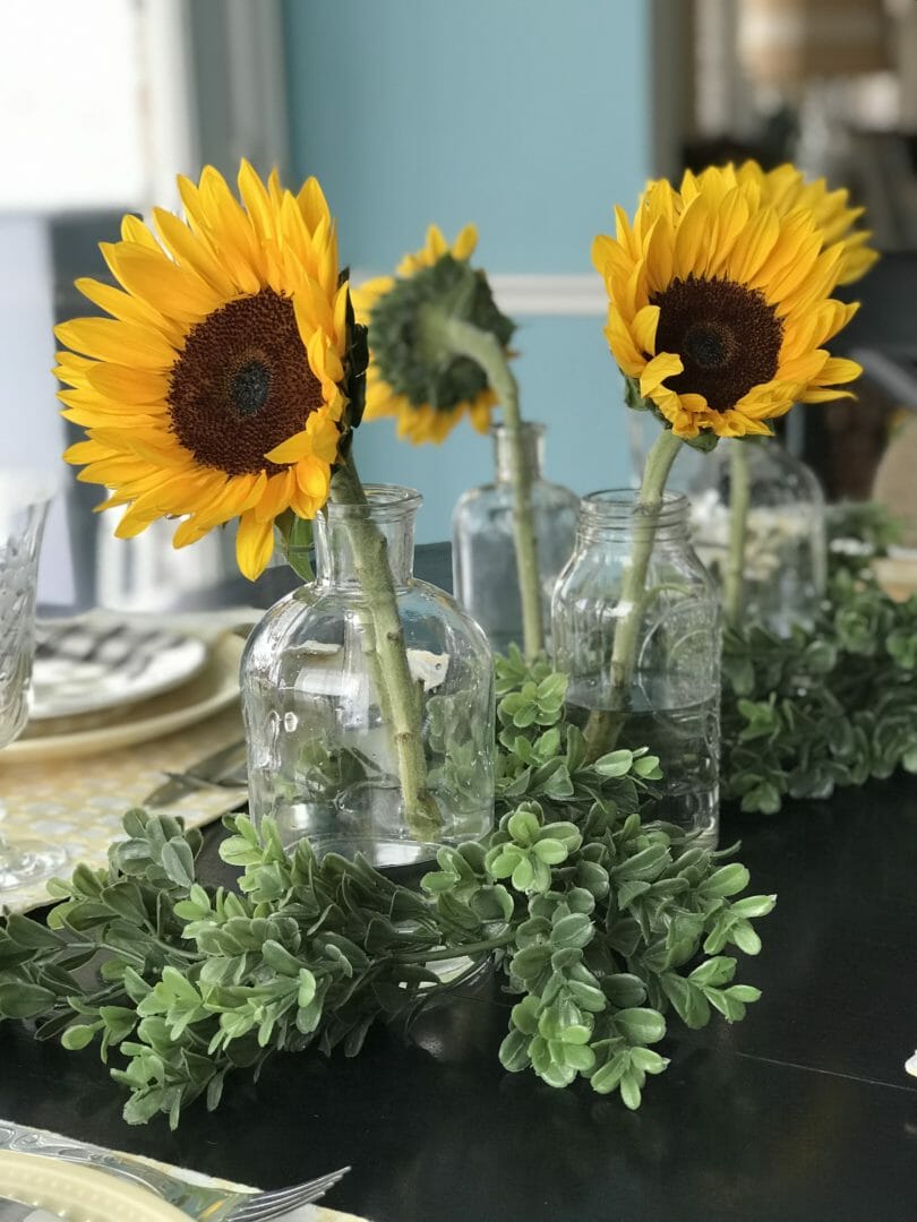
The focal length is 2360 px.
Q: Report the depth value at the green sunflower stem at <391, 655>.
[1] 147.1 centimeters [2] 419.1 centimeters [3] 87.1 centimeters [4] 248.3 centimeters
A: 3
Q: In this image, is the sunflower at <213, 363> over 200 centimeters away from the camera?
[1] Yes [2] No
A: 2
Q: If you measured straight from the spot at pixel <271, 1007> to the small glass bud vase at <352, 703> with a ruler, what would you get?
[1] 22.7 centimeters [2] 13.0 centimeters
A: 2
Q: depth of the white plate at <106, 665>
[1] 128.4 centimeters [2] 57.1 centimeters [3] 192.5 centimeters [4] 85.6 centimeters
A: 1
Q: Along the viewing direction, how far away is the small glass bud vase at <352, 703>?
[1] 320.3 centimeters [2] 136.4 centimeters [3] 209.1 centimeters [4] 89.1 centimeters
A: 4
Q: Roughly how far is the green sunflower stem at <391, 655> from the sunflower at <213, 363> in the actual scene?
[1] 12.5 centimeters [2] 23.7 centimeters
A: 1
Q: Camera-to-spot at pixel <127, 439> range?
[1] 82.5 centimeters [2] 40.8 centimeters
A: 1
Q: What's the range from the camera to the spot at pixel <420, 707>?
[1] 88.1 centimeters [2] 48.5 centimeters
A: 1
